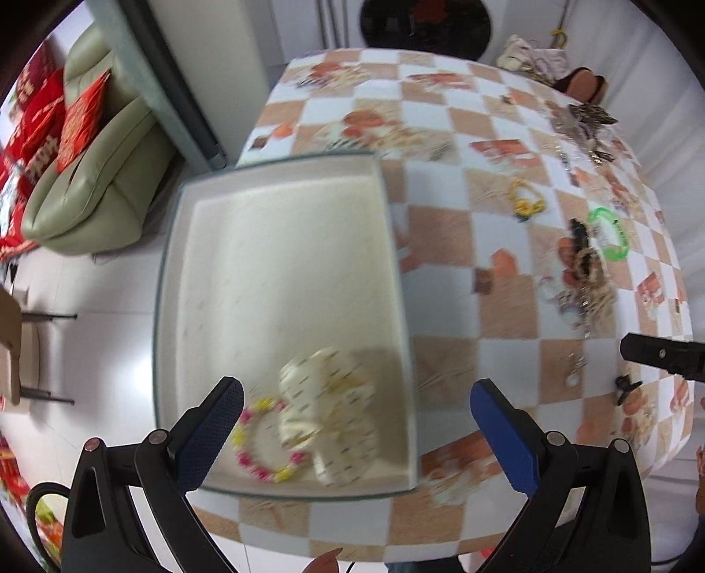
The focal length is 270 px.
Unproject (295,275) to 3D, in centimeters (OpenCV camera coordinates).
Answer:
(-5.2, -2.3, 23.0)

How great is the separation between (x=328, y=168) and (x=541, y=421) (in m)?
0.320

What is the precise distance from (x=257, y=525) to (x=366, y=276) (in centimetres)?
24.8

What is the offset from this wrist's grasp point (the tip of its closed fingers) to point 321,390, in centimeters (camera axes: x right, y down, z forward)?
(-2.0, 1.7, 2.3)

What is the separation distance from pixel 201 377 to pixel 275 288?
0.344 ft

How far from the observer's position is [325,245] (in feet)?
0.778

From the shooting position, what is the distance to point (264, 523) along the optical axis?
169 mm

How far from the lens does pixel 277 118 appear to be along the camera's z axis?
0.969ft

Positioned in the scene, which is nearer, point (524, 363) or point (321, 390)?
point (321, 390)

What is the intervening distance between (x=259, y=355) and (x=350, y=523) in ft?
0.539

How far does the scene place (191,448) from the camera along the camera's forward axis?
0.208 feet

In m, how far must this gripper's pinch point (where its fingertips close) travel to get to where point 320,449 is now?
0.067

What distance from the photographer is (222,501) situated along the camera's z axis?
0.175 metres

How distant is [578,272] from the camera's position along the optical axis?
0.222 meters

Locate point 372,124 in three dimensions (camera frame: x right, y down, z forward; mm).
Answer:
(21, -219, 286)

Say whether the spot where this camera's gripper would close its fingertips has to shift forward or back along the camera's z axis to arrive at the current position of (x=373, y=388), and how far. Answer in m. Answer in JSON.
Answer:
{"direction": "forward", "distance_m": 0.057}

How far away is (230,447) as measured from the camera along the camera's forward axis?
19.0 centimetres

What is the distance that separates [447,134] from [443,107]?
2.52 inches

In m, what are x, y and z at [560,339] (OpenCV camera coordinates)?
(0.201, 0.037, 0.210)

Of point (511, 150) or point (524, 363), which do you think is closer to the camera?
point (524, 363)

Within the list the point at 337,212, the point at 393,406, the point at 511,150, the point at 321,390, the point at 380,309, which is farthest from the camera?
the point at 511,150

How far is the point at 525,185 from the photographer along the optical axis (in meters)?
0.258

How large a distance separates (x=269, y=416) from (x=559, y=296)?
0.963ft

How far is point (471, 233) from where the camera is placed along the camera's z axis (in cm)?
24.1

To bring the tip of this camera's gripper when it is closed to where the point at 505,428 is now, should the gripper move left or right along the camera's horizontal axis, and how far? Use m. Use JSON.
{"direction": "right", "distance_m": 0.050}

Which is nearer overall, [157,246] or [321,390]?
[321,390]

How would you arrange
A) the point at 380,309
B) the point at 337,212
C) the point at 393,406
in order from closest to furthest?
the point at 393,406 → the point at 380,309 → the point at 337,212
